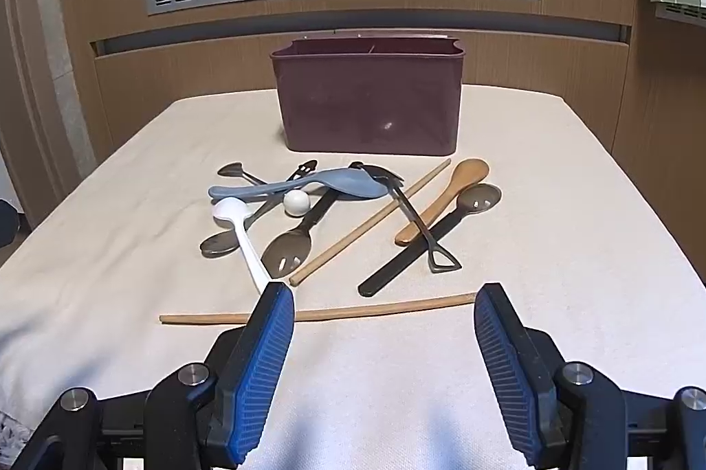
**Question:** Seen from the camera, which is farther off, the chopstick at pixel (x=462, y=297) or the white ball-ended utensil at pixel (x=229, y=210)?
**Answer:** The white ball-ended utensil

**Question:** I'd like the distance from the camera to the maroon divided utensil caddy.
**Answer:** Roughly 400 millimetres

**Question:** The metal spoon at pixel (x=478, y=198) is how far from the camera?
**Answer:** Roughly 353 millimetres

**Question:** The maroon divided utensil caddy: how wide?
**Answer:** Roughly 179 millimetres

